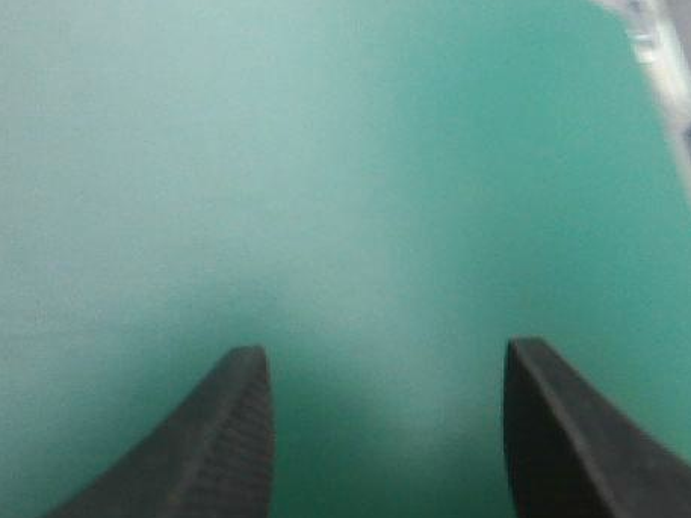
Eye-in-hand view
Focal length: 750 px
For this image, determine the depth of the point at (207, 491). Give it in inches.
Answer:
3.4 in from the camera.
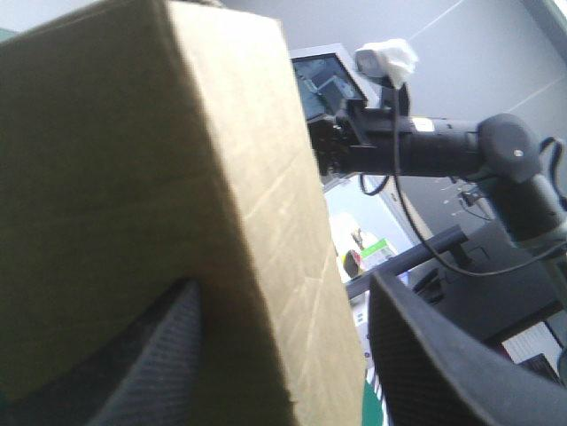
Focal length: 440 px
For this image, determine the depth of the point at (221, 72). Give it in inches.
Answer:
4.8 in from the camera.
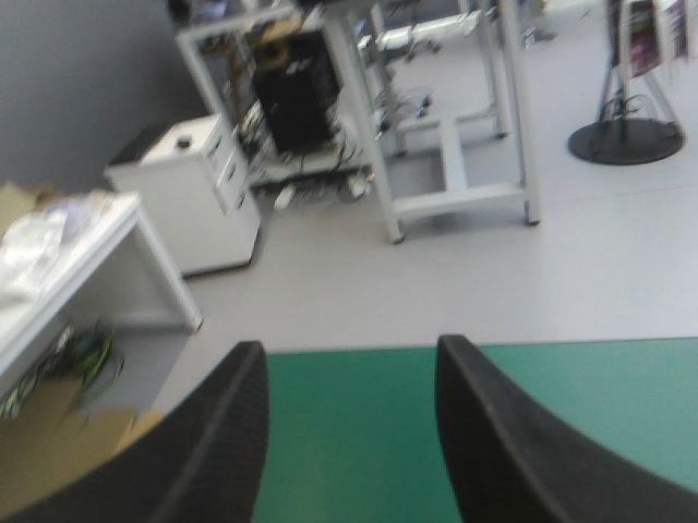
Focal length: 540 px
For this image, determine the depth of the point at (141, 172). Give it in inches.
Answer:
60.0 in from the camera.
